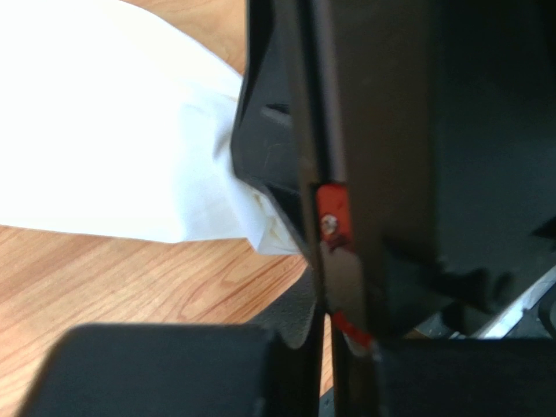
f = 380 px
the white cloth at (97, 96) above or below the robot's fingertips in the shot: Above
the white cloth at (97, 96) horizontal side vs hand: Left
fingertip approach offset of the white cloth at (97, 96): 0.064 m
